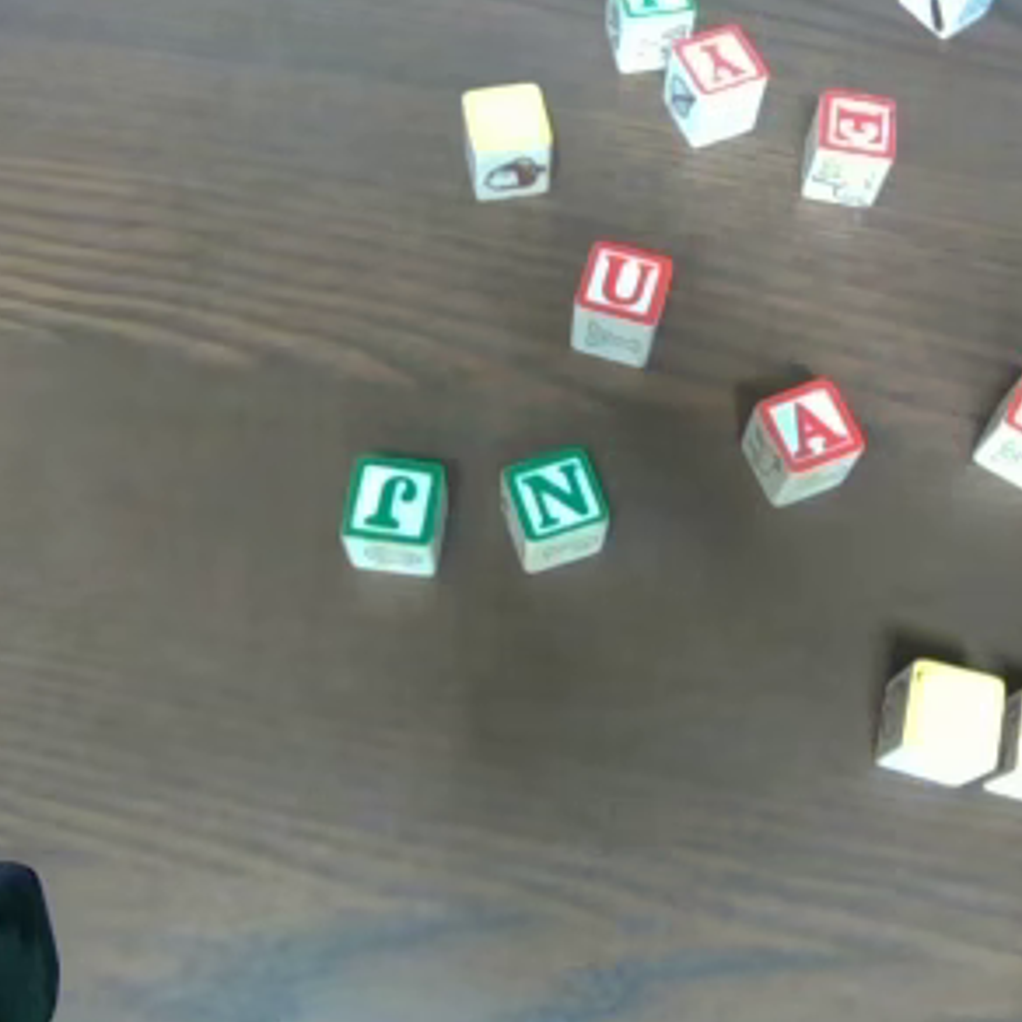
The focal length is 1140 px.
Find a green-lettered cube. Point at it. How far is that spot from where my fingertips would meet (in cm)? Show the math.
Where the fingertips would meet: at (555, 932), depth ≈ 9.5 cm
Green-lettered cube: at (393, 512), depth ≈ 37.3 cm
Forward = object depth − fingertip depth = 37.3 − 9.5 = 27.8 cm
Right of the fingertips ≈ -5.6 cm
Down from the fingertips ≈ -3.9 cm
Straight-line distance = √(forward² + right² + down²) = √(27.8² + (-5.6)² + (-3.9)²) = 28.6 cm
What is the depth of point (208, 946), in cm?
34.9
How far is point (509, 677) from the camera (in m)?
0.385
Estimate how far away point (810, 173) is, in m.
0.453
